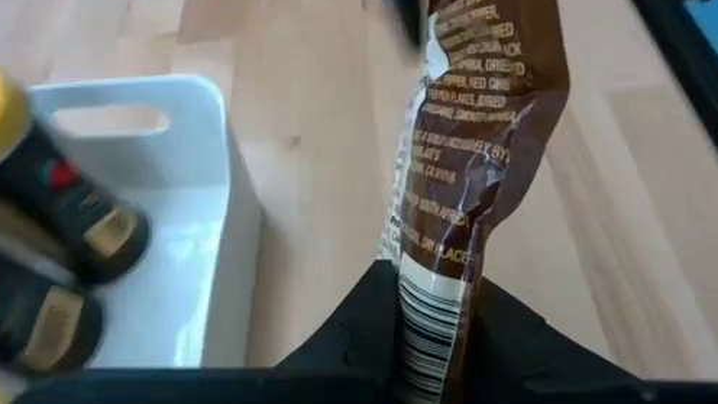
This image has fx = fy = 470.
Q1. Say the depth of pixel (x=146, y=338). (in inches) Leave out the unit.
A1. 8.9

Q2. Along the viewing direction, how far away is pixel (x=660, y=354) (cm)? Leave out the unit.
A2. 20.7

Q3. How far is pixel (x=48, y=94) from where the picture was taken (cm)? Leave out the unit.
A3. 21.5

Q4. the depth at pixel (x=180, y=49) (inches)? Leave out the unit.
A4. 13.5

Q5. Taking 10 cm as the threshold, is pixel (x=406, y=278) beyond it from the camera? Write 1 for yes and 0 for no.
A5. 0

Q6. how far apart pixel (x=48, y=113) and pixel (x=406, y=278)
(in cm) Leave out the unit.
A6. 21.9

